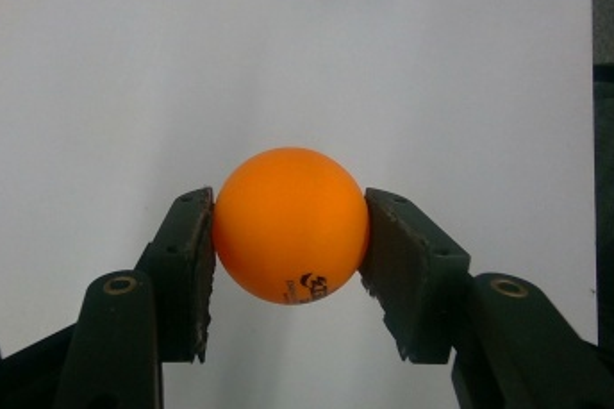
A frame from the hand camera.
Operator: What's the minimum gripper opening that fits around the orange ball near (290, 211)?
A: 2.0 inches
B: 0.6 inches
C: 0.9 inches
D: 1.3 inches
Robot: D
